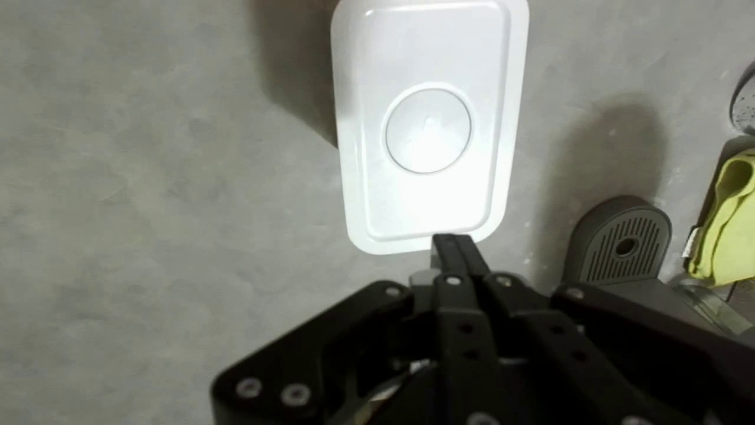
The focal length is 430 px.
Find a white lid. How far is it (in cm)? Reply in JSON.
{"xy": [428, 54], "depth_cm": 22.9}
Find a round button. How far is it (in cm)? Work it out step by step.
Pixel: (428, 128)
Endpoints: (386, 131), (470, 131)
Span in the image = 470 - 386 = 84 px
Physical span: about 5.0 cm
Depth = focal length * physical span / span in the image = 430 * 5.0 / 84 = 25.6 cm
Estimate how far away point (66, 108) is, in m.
0.364
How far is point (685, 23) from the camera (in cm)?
41.2
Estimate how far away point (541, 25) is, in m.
0.391
